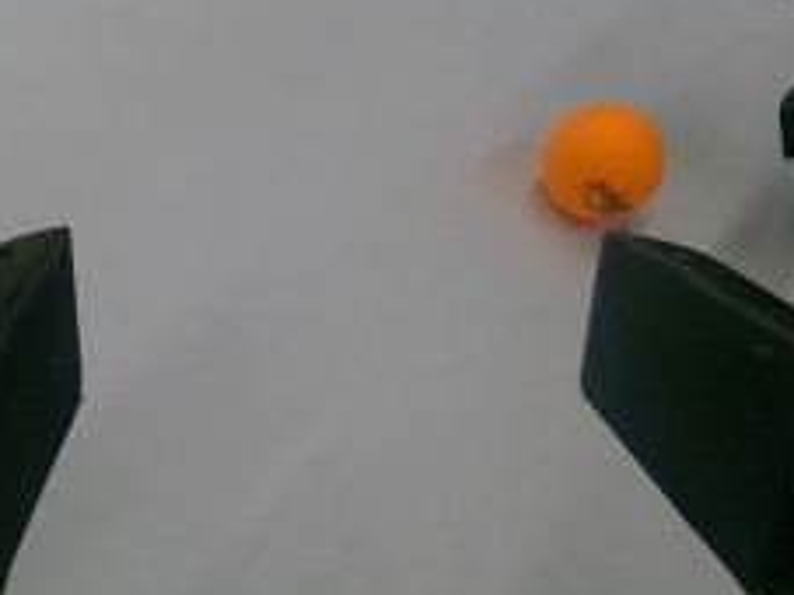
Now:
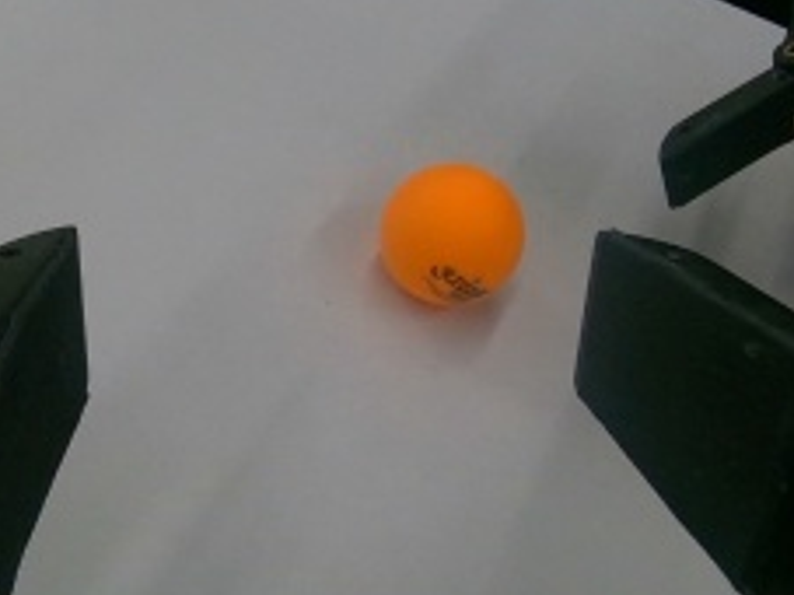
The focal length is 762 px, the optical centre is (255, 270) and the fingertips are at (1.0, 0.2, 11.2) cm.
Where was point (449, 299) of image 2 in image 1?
[599, 211]
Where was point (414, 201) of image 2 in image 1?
[574, 134]
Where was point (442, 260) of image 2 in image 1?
[597, 176]
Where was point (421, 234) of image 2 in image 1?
[581, 156]
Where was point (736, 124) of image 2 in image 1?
out of view
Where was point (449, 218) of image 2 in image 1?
[606, 144]
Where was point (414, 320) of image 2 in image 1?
[564, 233]
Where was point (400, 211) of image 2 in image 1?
[561, 143]
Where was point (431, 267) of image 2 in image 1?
[588, 181]
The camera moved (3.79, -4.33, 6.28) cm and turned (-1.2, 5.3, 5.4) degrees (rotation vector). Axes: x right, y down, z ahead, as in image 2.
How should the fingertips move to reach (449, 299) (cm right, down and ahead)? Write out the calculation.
Match in image 1: (599, 211)
Lens distortion: small
With the camera's turn undone = (599, 211) rotated by (1.2, -5.3, -5.4) degrees = (511, 170)
Shift in y = 170 − 299 = -129 px
Pixels from centre = 170 − 270 = -100 px
Depth = (focal length × move down − pixels from centre × move ahead) / shift = (762 × (-4.33) − (-100) × 6.28) / (-129) = (-3299.46 − (-628)) / (-129) = -2671.46 / (-129) = 20.7 cm
Right of the camera = (x − centre x) × depth / focal length = (449 − 255) × 20.7 / 762 = 5.3 cm
Down from the camera = (y − centre y) × depth / focal length = (299 − 270) × 20.7 / 762 = 0.8 cm
Offset = (right, down, depth) − fingertips = (5.3, 0.8, 20.7) − (1.0, 0.2, 11.2) = (4.3, 0.6, 9.5) cm
Would closing now pinch that exact spot? no
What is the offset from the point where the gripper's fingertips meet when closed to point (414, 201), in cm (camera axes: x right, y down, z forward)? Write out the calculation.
Match in image 1: (574, 134)
Lens distortion: small
With the camera's turn undone = (574, 134) rotated by (1.2, -5.3, -5.4) degrees = (481, 97)
Shift in y = 97 − 201 = -104 px
Pixels from centre = 97 − 270 = -173 px
Depth = (focal length × move down − pixels from centre × move ahead) / shift = (762 × (-4.33) − (-173) × 6.28) / (-104) = (-3299.46 − (-1086.44)) / (-104) = -2213.02 / (-104) = 21.3 cm
Right of the camera = (x − centre x) × depth / focal length = (414 − 255) × 21.3 / 762 = 4.4 cm
Down from the camera = (y − centre y) × depth / focal length = (201 − 270) × 21.3 / 762 = -1.9 cm
Offset = (right, down, depth) − fingertips = (4.4, -1.9, 21.3) − (1.0, 0.2, 11.2) = (3.4, -2.1, 10.1) cm
Would closing now pinch that exact spot? no
